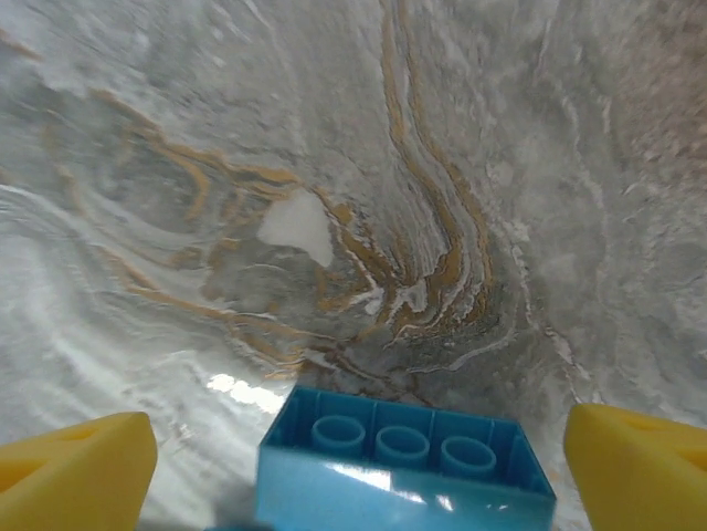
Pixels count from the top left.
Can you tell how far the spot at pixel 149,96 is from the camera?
Approx. 116 millimetres.
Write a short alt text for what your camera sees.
A blue toy brick sits near two yellow gripper fingers on a glossy grey marbled surface with golden-brown veins.
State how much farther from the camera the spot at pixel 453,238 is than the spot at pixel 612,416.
Approx. 30 millimetres.
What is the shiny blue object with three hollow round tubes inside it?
It is a plastic toy building brick with its hollow underside showing.
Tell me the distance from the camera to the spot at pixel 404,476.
Approx. 90 millimetres.
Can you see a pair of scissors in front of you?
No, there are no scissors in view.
